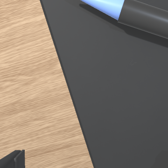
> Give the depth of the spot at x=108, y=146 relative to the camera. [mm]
161 mm
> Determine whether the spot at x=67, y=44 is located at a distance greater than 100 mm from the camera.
Yes
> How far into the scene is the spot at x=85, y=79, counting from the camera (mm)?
158 mm
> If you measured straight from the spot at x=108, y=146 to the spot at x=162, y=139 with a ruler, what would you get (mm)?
41 mm
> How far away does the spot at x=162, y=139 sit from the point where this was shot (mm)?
156 mm
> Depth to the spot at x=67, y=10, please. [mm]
155 mm
